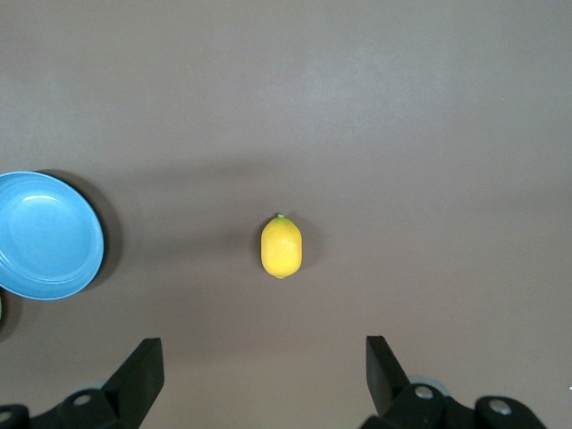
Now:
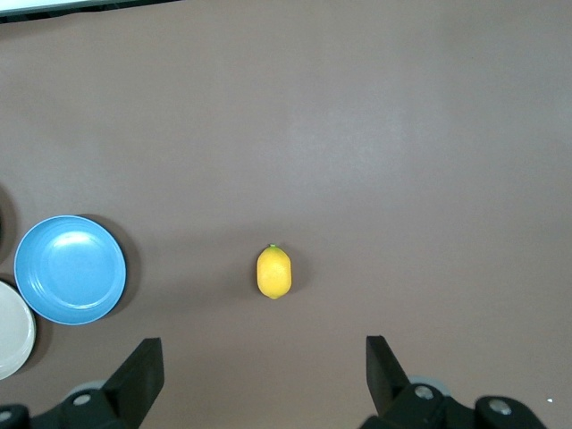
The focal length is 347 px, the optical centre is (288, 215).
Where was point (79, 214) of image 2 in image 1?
[41, 170]
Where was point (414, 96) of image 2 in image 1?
[470, 32]
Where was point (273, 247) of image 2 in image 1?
[281, 217]
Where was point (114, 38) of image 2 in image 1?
out of view
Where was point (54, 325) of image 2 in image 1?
[22, 299]
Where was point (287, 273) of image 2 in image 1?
[297, 251]
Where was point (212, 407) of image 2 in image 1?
[207, 386]
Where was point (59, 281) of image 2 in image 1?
[24, 249]
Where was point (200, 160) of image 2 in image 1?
[192, 106]
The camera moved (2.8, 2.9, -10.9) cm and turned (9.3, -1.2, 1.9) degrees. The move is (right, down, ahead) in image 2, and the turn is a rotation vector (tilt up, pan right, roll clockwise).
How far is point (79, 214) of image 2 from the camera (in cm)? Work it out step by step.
Match in image 1: (41, 170)
Lens distortion: small
With the camera's turn undone = (41, 170) rotated by (-9.3, 1.2, -1.9) degrees = (53, 235)
Parallax in x = 53 − 79 = -26 px
Pixels from centre = 53 − 288 = -235 px
Depth = (focal length × move right − pixels from centre × move ahead) ÷ parallax = (347 × 2.8 − (-235) × (-10.9)) ÷ (-26) = (971.6 − 2561.5) ÷ (-26) = -1589.9 ÷ (-26) = 61.2 cm
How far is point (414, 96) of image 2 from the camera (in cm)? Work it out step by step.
Match in image 1: (470, 32)
Lens distortion: small
With the camera's turn undone = (470, 32) rotated by (-9.3, 1.2, -1.9) degrees = (461, 92)
Parallax in x = 461 − 414 = 47 px
Pixels from centre = 461 − 288 = 173 px
Depth = (focal length × move right − pixels from centre × move ahead) ÷ parallax = (347 × 2.8 − 173 × (-10.9)) ÷ 47 = (971.6 − (-1885.7)) ÷ 47 = 2857.3 ÷ 47 = 60.8 cm
